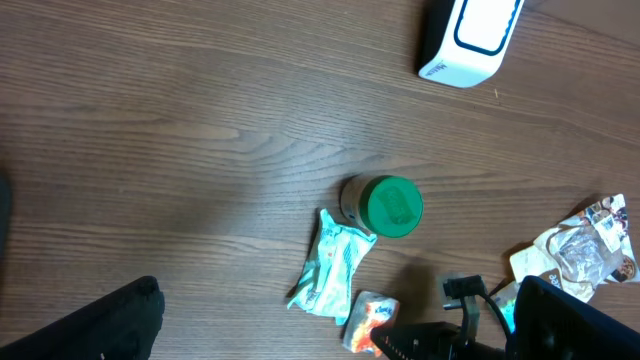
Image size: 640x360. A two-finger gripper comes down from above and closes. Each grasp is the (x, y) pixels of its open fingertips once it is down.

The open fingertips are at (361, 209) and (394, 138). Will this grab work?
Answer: No

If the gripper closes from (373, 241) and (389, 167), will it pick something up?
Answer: Yes

